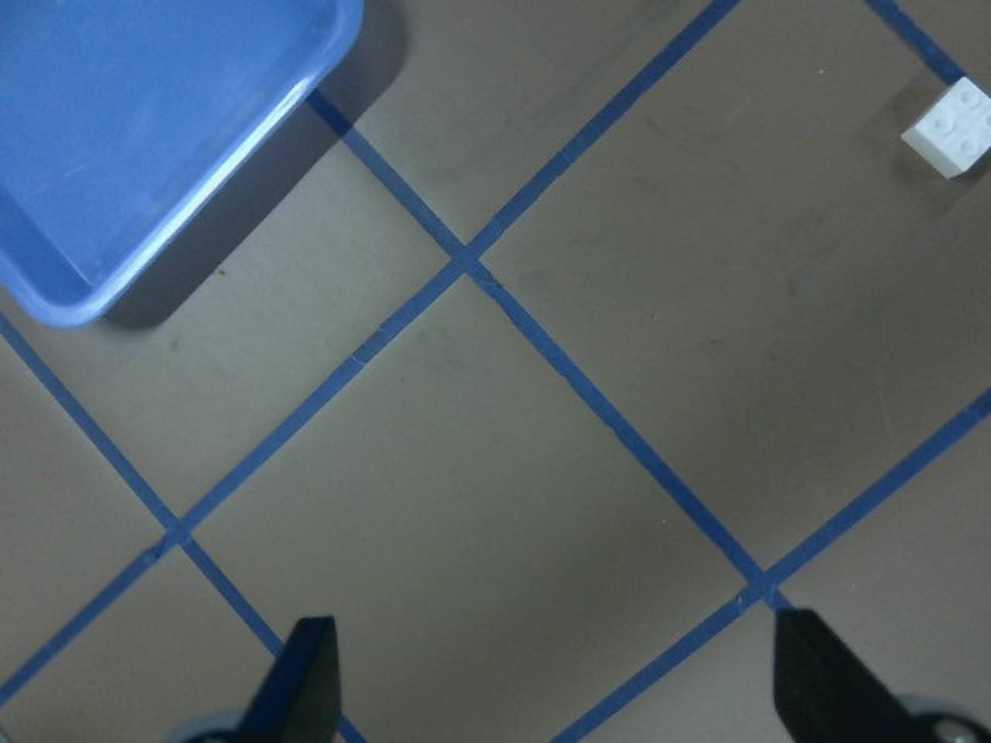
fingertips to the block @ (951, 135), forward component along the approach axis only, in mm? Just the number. 195
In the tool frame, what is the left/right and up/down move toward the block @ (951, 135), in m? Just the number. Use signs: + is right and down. [0.199, -0.151]
